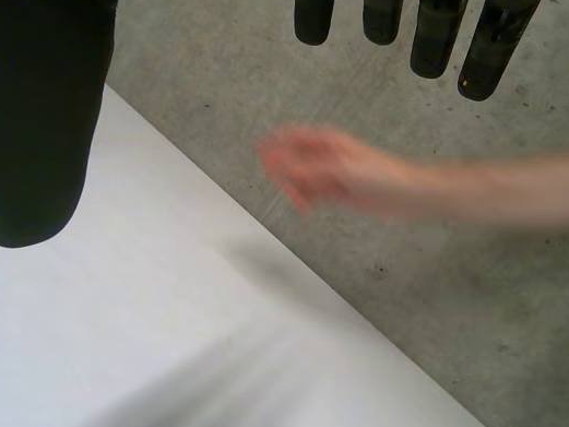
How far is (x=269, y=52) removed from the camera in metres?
0.718

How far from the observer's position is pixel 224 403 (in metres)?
0.373

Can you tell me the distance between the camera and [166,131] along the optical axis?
0.823 metres

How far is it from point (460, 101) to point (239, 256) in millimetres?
382

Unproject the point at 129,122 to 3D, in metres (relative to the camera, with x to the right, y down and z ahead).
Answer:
(-0.280, -0.164, 0.777)

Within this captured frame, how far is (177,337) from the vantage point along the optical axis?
403mm

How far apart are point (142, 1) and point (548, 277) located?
0.844m

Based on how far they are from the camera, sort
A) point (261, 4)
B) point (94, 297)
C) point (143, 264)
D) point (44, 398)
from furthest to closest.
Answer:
1. point (261, 4)
2. point (143, 264)
3. point (94, 297)
4. point (44, 398)

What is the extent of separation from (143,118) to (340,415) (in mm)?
646

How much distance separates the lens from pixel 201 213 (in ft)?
2.110

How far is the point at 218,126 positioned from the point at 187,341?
0.459 m

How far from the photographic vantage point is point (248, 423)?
0.369 metres

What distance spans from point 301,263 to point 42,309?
431 mm

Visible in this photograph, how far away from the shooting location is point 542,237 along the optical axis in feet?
1.873

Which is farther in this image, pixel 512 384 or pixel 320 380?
pixel 512 384

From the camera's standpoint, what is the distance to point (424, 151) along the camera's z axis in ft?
2.054

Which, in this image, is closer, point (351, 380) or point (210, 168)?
point (351, 380)

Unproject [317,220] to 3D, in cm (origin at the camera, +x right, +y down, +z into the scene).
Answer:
(5.4, 1.0, 70.8)

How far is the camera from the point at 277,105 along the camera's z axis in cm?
72.0

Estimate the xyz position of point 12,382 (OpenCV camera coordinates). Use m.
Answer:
(-0.176, 0.109, 0.286)

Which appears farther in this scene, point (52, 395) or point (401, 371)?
point (401, 371)

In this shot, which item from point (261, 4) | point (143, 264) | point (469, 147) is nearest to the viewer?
point (143, 264)

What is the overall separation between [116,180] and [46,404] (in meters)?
0.340
